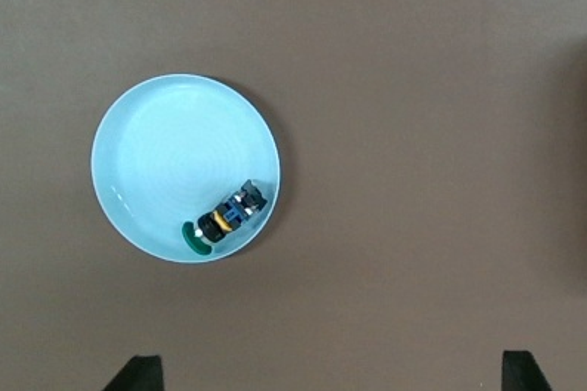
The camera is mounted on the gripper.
1. Give the vertical distance between the gripper's pointing direction and the pale blue plate at (179, 142) in the hand-mounted camera view.
0.033m up
2. How far away along the pointing direction is the pale blue plate at (179, 142) from the gripper fingertips?
0.402m
3. Is the gripper currently to the right of the pale blue plate at (179, 142), so that it must move left? Return a boolean.
True
